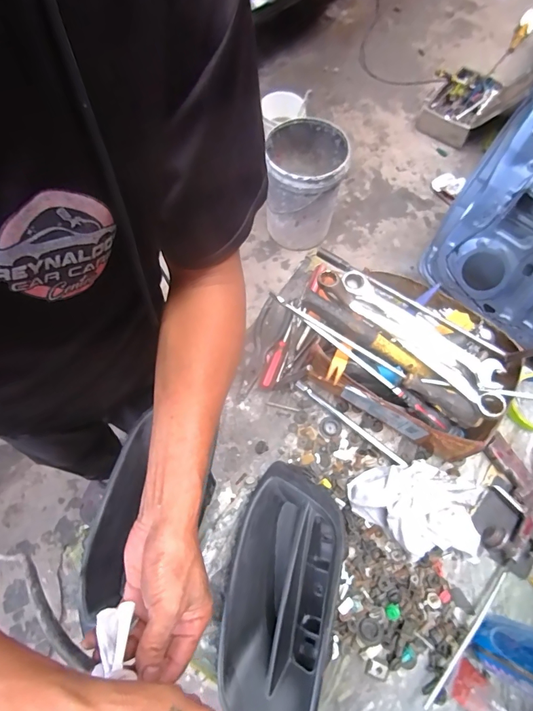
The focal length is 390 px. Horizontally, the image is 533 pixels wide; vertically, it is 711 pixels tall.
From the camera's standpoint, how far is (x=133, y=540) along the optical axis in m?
0.332

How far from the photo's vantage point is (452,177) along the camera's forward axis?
1.754m

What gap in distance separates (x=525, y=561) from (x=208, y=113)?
2.015 ft

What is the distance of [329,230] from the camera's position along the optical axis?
1682 mm

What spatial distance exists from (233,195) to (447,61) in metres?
2.345

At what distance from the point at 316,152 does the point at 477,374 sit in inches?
51.52

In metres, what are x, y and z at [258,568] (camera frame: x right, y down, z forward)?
(-0.011, 0.277, 0.473)

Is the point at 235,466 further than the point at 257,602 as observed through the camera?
Yes

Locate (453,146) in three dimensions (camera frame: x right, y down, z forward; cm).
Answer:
(83.7, -92.4, 183.5)

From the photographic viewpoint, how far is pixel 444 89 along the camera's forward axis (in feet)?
6.266

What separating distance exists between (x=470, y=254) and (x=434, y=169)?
2.233 feet

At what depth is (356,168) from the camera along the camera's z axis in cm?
187.9

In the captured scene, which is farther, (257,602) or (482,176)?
(482,176)

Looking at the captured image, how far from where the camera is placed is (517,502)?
51.4 centimetres

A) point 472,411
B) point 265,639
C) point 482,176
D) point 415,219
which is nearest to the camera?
point 265,639

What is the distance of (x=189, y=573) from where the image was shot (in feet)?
1.019

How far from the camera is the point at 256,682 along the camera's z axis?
40.0cm

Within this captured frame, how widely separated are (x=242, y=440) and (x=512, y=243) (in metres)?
1.224

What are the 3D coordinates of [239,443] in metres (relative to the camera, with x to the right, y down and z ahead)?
(-0.040, 0.132, 0.560)

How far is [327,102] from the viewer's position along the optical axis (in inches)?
80.37

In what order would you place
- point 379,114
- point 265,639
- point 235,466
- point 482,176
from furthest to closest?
point 379,114 > point 482,176 > point 235,466 > point 265,639

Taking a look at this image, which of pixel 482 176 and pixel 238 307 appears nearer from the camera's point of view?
pixel 238 307

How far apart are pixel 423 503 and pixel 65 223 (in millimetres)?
467
